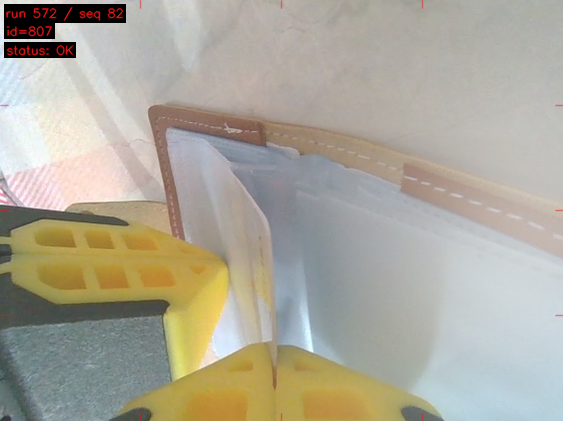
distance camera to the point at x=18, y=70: 249 millimeters
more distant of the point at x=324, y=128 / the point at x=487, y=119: The point at x=324, y=128
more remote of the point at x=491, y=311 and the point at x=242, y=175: The point at x=242, y=175
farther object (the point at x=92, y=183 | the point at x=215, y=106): The point at x=92, y=183
